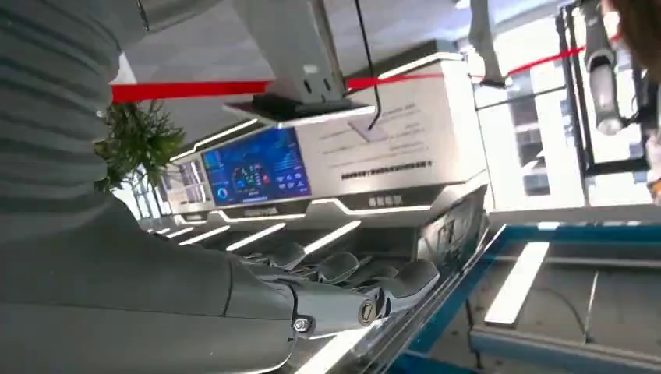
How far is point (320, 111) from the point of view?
3.881 feet

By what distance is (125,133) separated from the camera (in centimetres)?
252.6

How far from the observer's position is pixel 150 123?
2.63 meters

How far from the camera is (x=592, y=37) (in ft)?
5.02

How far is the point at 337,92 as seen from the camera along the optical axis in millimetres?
1294
